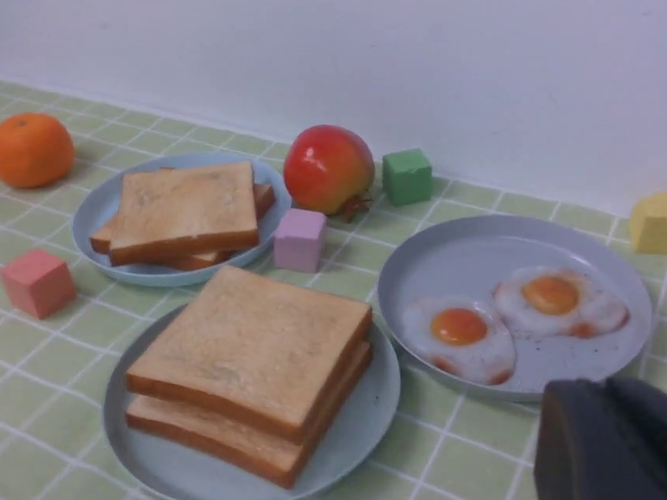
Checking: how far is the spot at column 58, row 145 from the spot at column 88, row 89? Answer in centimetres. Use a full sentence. The actual distance between the spot at column 58, row 145 and the spot at column 88, row 89 is close to 19.9 centimetres.
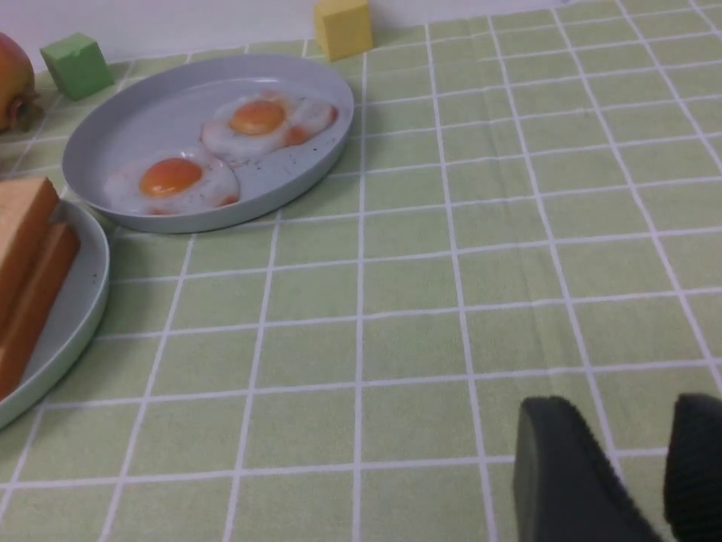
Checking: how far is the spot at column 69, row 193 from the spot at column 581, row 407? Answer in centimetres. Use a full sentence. The actual distance between the spot at column 69, row 193 and the spot at column 581, row 407 is close to 33.2 centimetres.
